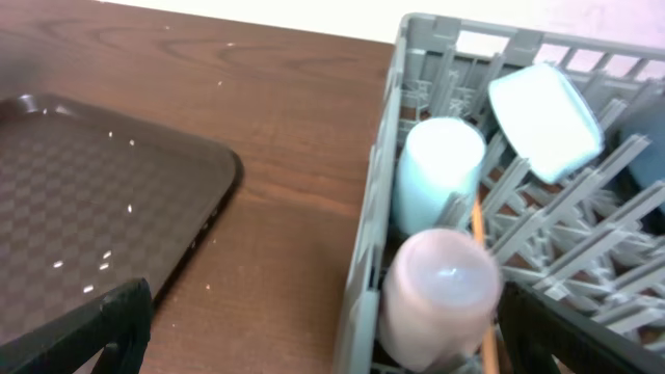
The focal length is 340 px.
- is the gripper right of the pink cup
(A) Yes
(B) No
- (B) No
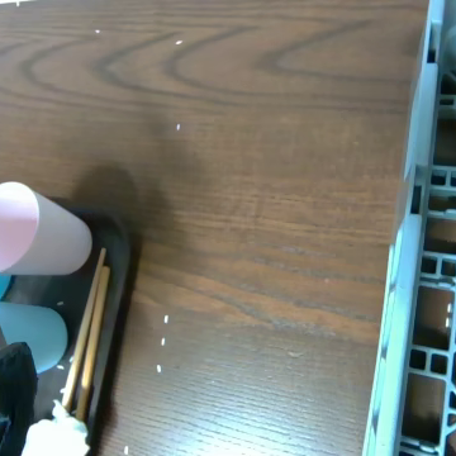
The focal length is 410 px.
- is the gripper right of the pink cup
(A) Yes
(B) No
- (A) Yes
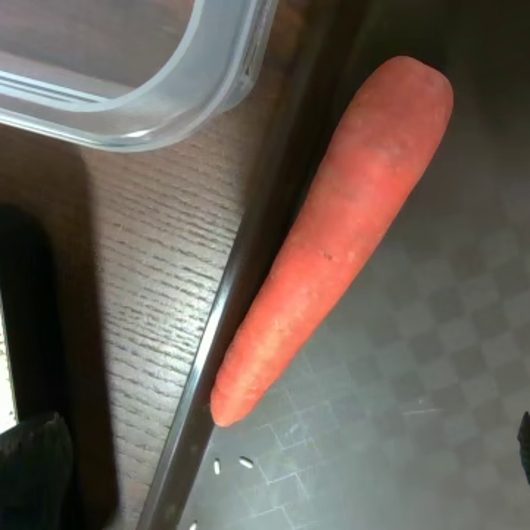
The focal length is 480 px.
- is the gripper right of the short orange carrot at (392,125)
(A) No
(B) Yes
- (A) No
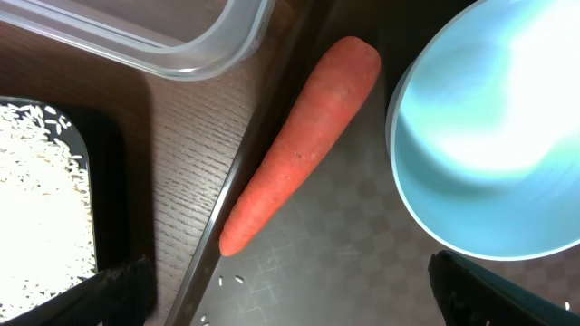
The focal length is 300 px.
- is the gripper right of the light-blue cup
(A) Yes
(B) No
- (B) No
